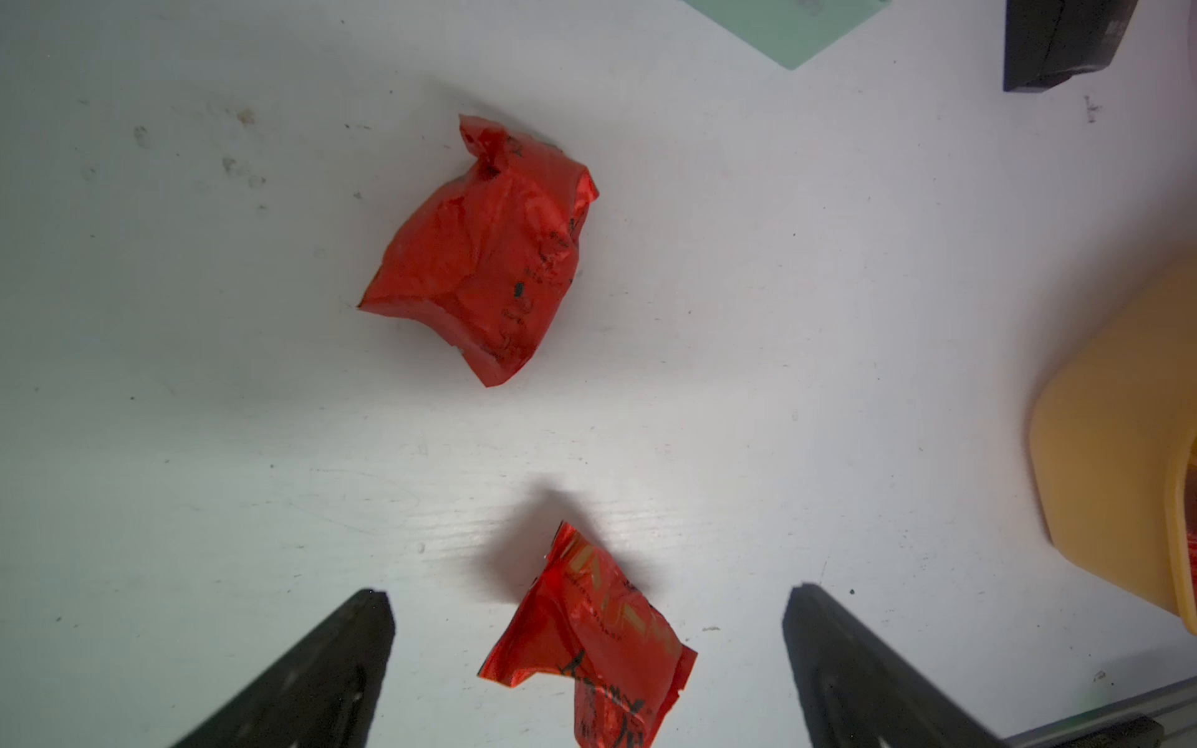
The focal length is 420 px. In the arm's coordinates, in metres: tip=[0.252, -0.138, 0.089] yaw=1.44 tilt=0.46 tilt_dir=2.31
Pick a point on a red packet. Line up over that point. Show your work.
Red packet: pixel (588, 629)
Going straight down, the gripper lands at: (534, 476)
Gap right in the image ≈ 0.011 m
Gap up in the image ≈ -0.038 m
Image right, in the arm's axes = (cos(yaw), sin(yaw)) = (cos(1.44), sin(1.44)) = (0.130, 0.991)
Image up, in the arm's axes = (-sin(yaw), cos(yaw)) = (-0.991, 0.130)
Move = gap right · image right + gap up · image up = 0.011 · (0.130, 0.991) + (-0.038) · (-0.991, 0.130) = (0.039, 0.006) m
Target = tip + move = (0.252, -0.138) + (0.039, 0.006) = (0.291, -0.132) m
Distance to move = √(0.039² + 0.006²) = 0.039 m
Lined up to begin with (within 0.02 m)? 0.039 ≥ 0.02, so no
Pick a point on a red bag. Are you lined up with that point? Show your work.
Red bag: pixel (480, 260)
Going straight down, the gripper lands at: (534, 476)
Gap right in the image ≈ -0.019 m
Gap up in the image ≈ 0.077 m
Image right, in the arm's axes = (cos(yaw), sin(yaw)) = (cos(1.44), sin(1.44)) = (0.130, 0.991)
Image up, in the arm's axes = (-sin(yaw), cos(yaw)) = (-0.991, 0.130)
Move = gap right · image right + gap up · image up = -0.019 · (0.130, 0.991) + 0.077 · (-0.991, 0.130) = (-0.079, -0.009) m
Target = tip + move = (0.252, -0.138) + (-0.079, -0.009) = (0.173, -0.147) m
Distance to move = √((-0.079)² + (-0.009)²) = 0.080 m
Lined up (within 0.02 m)? 0.080 ≥ 0.02, so no
